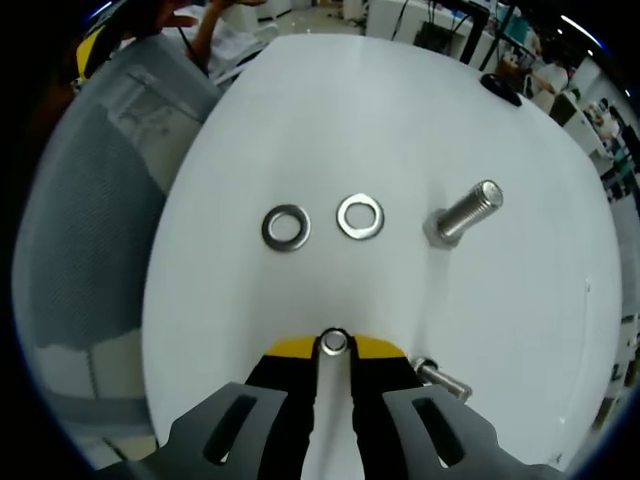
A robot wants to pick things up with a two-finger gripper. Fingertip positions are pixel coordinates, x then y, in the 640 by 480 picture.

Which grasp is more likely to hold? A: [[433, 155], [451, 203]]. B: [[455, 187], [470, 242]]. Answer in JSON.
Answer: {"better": "B", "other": "finger_hits_object"}

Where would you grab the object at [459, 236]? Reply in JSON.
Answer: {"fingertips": [[437, 183], [490, 243]]}

